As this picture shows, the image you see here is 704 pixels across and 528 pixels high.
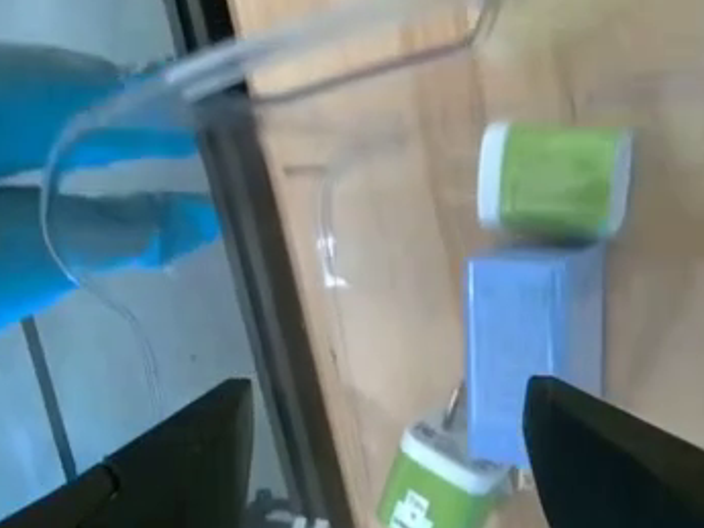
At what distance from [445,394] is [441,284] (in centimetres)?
4.0

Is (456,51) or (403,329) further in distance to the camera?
(403,329)

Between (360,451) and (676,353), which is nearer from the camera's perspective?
(676,353)

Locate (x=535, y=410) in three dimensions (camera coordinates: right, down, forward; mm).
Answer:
(29, 23, 103)

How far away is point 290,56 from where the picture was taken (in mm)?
245

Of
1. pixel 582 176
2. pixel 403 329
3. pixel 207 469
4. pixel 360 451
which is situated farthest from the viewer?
pixel 360 451

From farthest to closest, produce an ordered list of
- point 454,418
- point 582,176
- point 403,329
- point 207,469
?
point 403,329
point 454,418
point 582,176
point 207,469

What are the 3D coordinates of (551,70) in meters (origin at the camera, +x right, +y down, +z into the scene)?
(0.058, -0.056, 0.196)

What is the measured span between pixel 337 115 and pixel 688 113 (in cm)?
11.2

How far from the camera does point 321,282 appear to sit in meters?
0.257

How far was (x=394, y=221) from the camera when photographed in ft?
0.765

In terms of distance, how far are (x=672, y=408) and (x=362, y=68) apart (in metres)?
0.146

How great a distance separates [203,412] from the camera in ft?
0.293

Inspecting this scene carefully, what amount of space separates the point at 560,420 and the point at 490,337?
0.252 feet

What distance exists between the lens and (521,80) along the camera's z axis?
7.93 inches

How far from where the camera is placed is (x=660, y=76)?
18.2cm

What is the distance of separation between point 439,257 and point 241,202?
8.9cm

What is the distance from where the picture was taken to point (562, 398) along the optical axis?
0.096 m

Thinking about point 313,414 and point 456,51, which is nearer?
point 456,51

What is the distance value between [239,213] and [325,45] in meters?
0.075

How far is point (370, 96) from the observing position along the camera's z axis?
23.0cm

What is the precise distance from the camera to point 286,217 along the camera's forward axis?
0.851 feet

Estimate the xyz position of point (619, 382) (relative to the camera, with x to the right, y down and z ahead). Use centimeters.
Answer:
(8.1, 3.6, 20.1)
